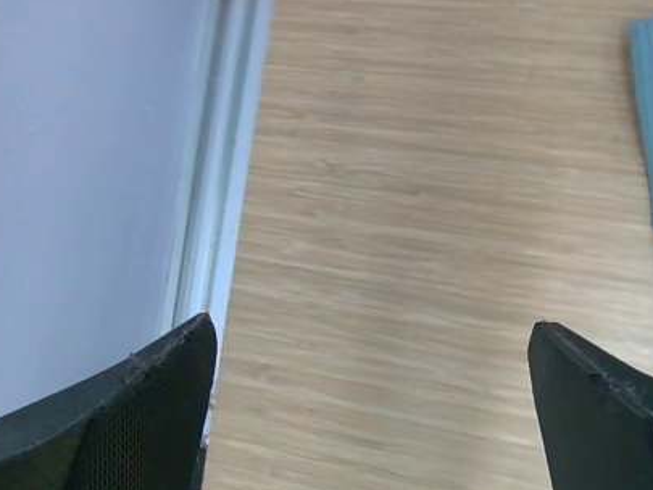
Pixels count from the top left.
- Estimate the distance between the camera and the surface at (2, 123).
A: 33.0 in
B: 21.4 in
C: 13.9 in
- C
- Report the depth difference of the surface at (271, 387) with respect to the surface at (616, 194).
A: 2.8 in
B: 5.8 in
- A
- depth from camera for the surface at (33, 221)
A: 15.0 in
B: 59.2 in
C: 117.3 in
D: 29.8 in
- A
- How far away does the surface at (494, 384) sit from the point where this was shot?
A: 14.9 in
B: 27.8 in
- A
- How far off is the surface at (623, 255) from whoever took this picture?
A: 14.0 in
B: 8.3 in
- A
